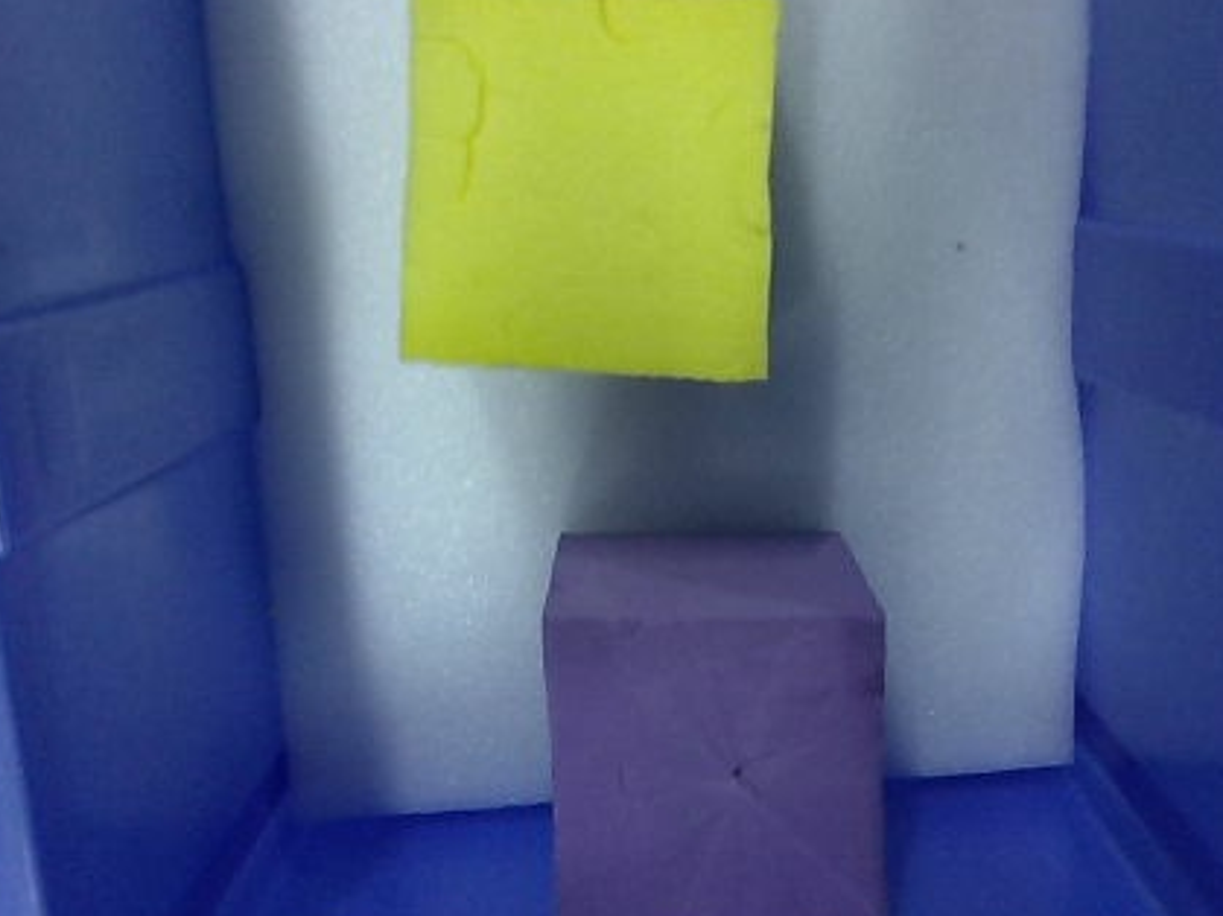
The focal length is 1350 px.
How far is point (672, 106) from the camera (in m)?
0.219
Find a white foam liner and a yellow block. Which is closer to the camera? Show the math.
White foam liner: at (979, 369), depth ≈ 28.0 cm
Yellow block: at (591, 170), depth ≈ 22.1 cm
Comparison: 22.1 < 28.0
Closer: yellow block
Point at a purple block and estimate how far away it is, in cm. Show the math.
Pixel: (719, 780)
Opposite edges: (553, 746), (883, 732)
Size in pixels = √((883 - 553)² + (746 - 732)²) = 330 px
Physical size ≈ 5.6 cm
Depth = focal length · physical size / size in pixels = 1350 · 5.6 / 330 = 22.9 cm
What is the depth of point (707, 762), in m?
0.230
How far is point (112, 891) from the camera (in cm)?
21.0
